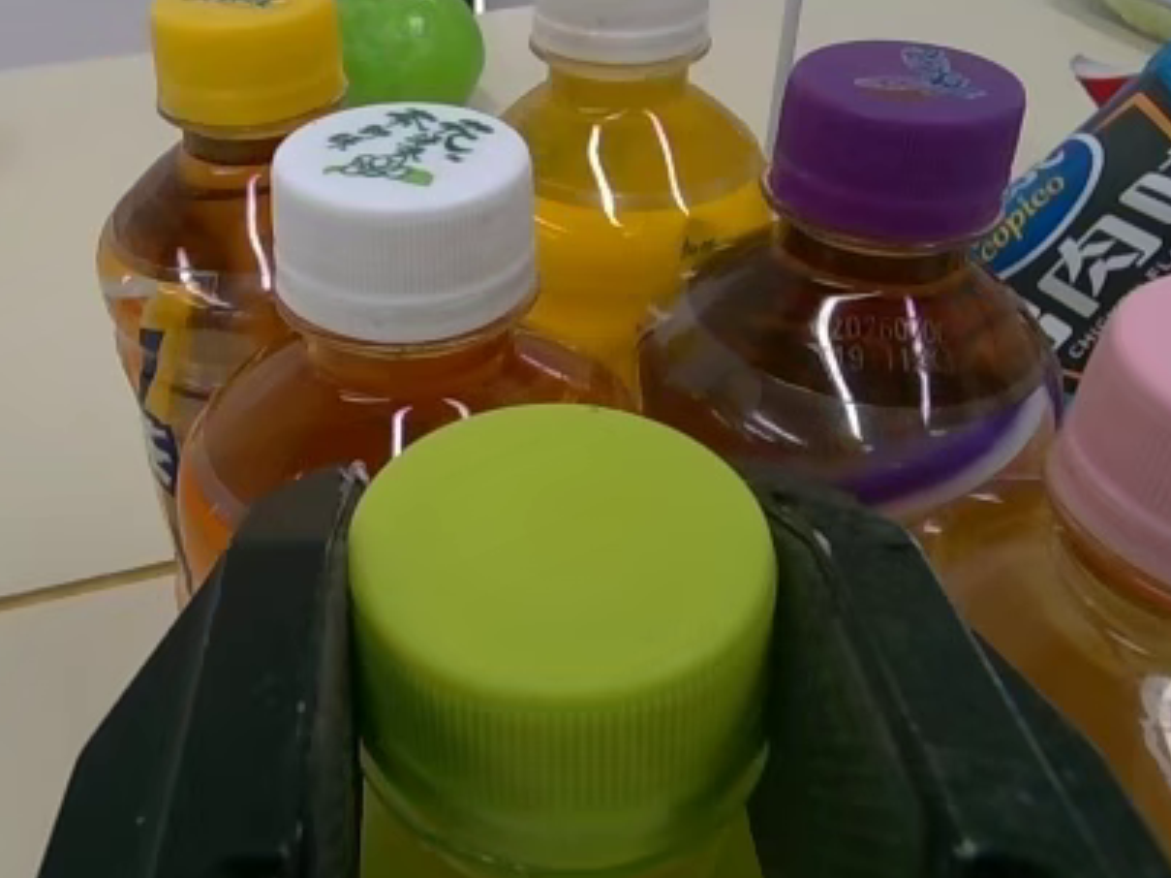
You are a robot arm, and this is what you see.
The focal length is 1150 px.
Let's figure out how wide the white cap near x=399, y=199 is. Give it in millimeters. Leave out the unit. 29
